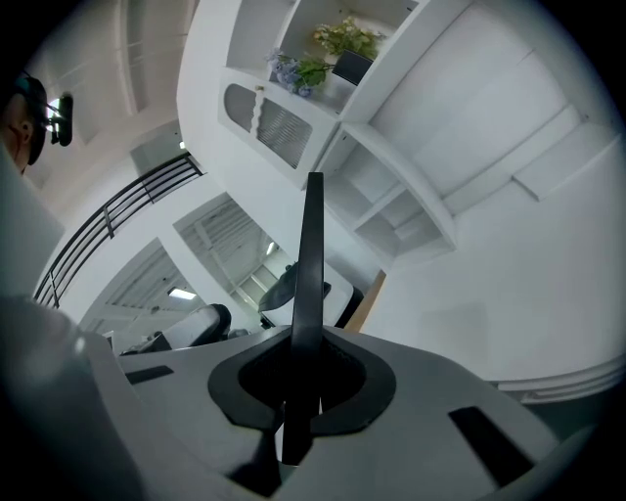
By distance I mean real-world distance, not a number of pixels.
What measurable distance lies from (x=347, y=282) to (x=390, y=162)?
2.537ft

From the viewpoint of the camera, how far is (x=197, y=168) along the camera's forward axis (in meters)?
1.767

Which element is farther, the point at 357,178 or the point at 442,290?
the point at 357,178

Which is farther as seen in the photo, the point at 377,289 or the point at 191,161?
the point at 191,161

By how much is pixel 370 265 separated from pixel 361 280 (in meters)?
0.196

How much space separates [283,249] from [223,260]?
2.570 meters

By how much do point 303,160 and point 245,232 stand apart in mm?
3072

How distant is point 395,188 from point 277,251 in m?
5.578

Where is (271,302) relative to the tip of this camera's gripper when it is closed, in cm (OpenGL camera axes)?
(-23.5, -25.8, -72.4)

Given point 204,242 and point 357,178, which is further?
point 204,242

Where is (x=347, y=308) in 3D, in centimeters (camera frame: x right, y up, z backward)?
(22.1, -36.5, -87.4)

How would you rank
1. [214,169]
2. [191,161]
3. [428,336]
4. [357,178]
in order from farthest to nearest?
[191,161]
[214,169]
[357,178]
[428,336]

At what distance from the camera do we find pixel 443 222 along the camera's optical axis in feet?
1.176

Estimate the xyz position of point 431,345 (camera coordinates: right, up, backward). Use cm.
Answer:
(24.4, -19.5, -22.1)

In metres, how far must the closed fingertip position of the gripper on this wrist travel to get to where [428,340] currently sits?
0.318

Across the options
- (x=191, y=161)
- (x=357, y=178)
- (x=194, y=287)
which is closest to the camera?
(x=357, y=178)

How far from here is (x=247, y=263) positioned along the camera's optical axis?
5026 mm

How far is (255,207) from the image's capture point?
149.4cm

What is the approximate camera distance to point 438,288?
31.6cm

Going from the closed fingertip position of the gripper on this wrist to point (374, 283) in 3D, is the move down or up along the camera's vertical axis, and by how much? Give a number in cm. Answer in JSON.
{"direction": "down", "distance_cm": 13.2}

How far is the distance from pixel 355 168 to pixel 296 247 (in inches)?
38.45

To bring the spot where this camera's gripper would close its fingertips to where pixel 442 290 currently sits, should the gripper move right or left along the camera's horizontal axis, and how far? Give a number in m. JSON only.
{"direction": "right", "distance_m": 0.341}

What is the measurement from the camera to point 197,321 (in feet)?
0.376

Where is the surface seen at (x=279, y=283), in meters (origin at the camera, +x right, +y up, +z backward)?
(-0.195, -0.195, -0.849)

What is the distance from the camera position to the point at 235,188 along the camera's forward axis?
150.4 centimetres

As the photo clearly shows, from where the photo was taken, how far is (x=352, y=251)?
3.368ft

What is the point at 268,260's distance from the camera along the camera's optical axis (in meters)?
6.266
